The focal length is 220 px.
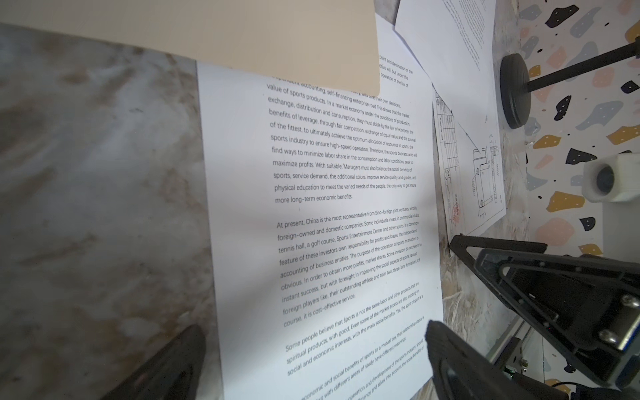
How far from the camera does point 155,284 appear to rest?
0.088m

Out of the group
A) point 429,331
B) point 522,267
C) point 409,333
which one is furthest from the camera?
point 409,333

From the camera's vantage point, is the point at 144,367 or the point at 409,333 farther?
the point at 409,333

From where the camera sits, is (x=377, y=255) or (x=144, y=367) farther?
(x=377, y=255)

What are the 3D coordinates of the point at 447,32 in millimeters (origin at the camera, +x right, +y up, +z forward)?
(145, 182, 247)

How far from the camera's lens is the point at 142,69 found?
87mm

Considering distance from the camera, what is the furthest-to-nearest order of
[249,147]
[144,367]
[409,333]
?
1. [409,333]
2. [249,147]
3. [144,367]

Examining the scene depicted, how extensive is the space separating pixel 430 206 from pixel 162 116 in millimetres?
217

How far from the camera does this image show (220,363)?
10.2 cm

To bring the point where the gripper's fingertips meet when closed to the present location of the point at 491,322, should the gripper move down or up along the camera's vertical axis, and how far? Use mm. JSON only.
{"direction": "down", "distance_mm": 97}

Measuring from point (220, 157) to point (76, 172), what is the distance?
4.7 cm

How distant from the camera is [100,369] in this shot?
7.8 centimetres

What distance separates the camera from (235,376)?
10.5 cm

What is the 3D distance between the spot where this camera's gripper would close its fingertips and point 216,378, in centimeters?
4.8

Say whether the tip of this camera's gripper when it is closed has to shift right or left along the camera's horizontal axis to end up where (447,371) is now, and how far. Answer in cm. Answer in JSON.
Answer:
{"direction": "right", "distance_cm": 4.8}

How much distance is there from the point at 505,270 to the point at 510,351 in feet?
0.892

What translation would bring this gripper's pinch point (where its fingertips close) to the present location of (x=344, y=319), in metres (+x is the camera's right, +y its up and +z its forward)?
(0.020, -0.017, 0.053)

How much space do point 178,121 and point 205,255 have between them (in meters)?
0.054

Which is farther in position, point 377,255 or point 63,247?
point 377,255

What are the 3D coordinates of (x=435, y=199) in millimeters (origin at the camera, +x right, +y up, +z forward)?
(119, 9, 223)

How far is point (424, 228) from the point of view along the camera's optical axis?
0.210 metres

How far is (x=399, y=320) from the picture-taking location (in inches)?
7.21

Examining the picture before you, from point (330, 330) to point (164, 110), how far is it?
0.139 m

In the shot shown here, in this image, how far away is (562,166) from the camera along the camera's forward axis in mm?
456

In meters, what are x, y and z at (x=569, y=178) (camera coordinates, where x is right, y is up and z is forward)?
(0.511, 0.060, 0.449)

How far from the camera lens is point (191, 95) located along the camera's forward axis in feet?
0.317

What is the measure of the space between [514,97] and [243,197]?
1.495 feet
